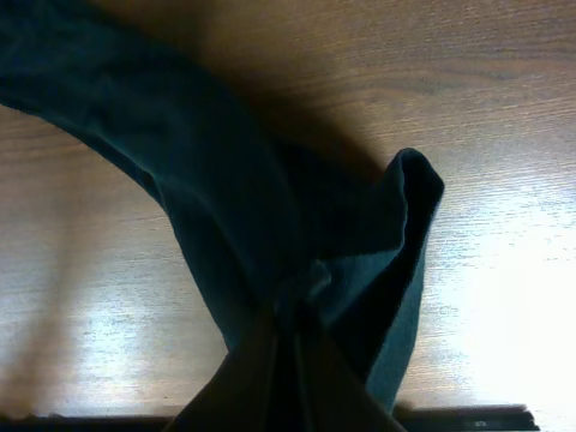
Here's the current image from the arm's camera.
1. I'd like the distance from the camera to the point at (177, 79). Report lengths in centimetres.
30.5
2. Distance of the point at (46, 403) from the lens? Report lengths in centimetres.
47.8
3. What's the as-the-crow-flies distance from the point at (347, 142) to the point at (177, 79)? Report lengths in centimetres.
14.5
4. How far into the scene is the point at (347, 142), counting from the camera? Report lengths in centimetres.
32.0
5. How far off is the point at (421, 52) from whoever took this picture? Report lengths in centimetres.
29.0
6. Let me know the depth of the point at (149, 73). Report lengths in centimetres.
30.5
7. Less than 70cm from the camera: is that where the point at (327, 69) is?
yes
